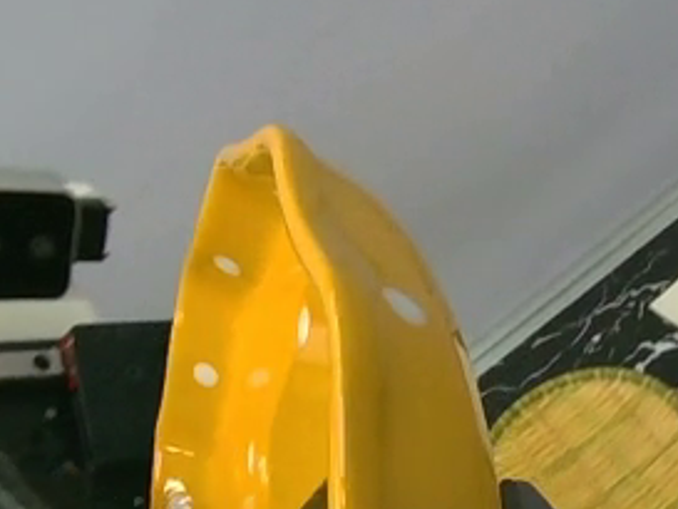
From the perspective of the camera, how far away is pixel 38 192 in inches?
13.59

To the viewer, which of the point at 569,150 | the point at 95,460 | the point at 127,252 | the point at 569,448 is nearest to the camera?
the point at 95,460

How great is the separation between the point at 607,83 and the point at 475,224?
0.554 feet

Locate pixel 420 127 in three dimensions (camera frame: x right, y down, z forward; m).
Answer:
(0.069, -0.104, 0.823)

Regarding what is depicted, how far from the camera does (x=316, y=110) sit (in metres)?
0.789

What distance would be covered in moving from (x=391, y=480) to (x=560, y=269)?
82.2cm

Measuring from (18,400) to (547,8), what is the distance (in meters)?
0.605

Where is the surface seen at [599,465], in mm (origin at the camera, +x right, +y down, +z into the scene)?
(192, 155, 692)

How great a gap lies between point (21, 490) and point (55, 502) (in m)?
0.057

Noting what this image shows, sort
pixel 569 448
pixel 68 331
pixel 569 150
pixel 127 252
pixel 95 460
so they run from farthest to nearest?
pixel 569 150
pixel 127 252
pixel 569 448
pixel 68 331
pixel 95 460

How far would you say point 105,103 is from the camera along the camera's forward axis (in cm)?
73.9

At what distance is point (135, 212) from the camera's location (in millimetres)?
784

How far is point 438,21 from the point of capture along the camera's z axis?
78.5 cm

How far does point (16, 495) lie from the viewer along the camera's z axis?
0.827 feet

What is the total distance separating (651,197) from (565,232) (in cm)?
8.7

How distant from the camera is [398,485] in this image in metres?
0.110

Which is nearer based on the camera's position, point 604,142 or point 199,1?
point 199,1

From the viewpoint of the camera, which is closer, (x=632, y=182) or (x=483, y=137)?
(x=483, y=137)

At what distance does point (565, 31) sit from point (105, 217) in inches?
22.01

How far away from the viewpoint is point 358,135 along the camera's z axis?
80.9 centimetres

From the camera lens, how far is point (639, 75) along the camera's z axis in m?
0.864

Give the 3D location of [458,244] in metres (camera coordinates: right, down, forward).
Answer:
(0.109, -0.009, 0.888)
